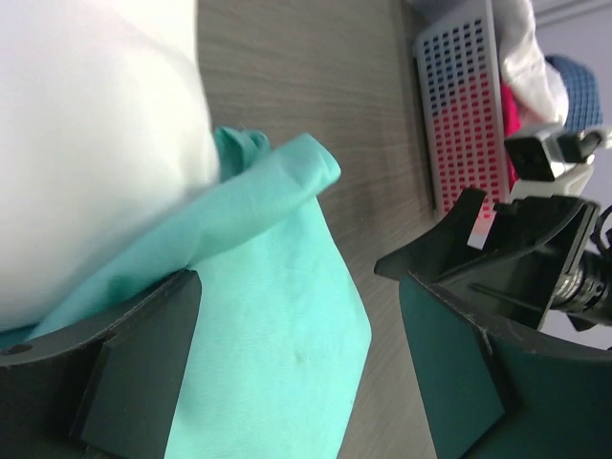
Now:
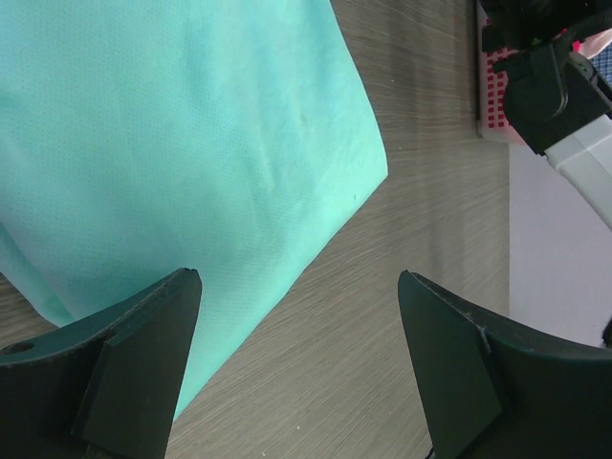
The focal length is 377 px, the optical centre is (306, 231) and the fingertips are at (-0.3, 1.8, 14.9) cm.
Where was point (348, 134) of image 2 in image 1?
[339, 338]
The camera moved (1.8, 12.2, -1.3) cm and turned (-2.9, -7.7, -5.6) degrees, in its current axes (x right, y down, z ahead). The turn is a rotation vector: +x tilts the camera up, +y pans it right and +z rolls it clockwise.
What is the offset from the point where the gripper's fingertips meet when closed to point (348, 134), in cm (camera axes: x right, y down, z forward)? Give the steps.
Same point in image 1: (339, 338)
Lens distortion: small
Without the rotation = (339, 338) rotated by (2.9, 7.7, 5.6) degrees = (380, 325)
Disparity in y = 325 - 134 = 191 px
Pixels from centre = 325 - 231 = 94 px
Depth = (focal length · move down - pixels from centre · move ahead) / disparity = (377 · 12.2 - 94 · (-1.3)) / 191 = (4599.4 - (-122.2)) / 191 = 4721.6 / 191 = 24.7 cm
Right of the camera = (x - centre x) · depth / focal length = (348 - 306) · 24.7 / 377 = 2.8 cm
Down from the camera = (y - centre y) · depth / focal length = (134 - 231) · 24.7 / 377 = -6.4 cm
From the fingertips = (right, down, depth) - fingertips = (2.8, -6.4, 24.7) - (-0.3, 1.8, 14.9) = (3.1, -8.2, 9.8) cm
Is that point where the fingertips would close? no
